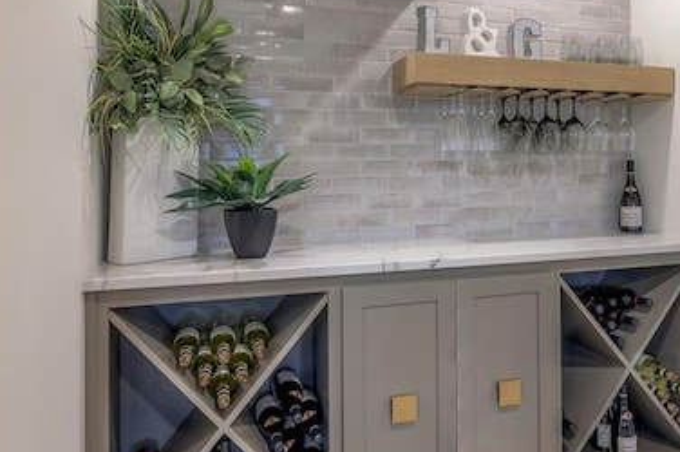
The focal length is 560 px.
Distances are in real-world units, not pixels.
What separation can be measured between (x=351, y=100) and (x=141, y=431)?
1.34 meters

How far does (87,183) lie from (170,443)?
3.11 ft

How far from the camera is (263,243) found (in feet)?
5.78

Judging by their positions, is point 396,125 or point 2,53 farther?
point 396,125

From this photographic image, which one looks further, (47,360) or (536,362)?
(536,362)

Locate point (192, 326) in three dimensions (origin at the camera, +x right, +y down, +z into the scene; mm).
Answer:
(-461, 318, 1935)

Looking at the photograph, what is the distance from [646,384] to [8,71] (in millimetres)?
2159

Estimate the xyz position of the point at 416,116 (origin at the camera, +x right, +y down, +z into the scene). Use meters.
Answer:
(0.31, -0.43, 2.16)

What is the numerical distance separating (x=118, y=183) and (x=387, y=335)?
0.89 meters

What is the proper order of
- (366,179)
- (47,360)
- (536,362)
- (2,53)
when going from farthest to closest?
(366,179) → (536,362) → (47,360) → (2,53)

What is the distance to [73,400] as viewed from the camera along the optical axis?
1438 mm

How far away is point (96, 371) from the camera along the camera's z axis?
158 centimetres

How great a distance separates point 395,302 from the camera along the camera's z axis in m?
1.71

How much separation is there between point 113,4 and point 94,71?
0.19 m

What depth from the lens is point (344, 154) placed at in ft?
6.92

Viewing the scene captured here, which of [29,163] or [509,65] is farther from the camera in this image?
[509,65]

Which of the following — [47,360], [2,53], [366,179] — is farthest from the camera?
[366,179]

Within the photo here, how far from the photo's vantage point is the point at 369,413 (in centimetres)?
172

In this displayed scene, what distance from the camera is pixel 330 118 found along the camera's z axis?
6.84 feet

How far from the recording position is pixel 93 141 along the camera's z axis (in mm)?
1619

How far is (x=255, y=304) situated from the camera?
6.64 ft

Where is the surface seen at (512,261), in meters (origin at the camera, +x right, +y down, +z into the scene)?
(0.56, 0.11, 1.76)

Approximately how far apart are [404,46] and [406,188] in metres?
0.55
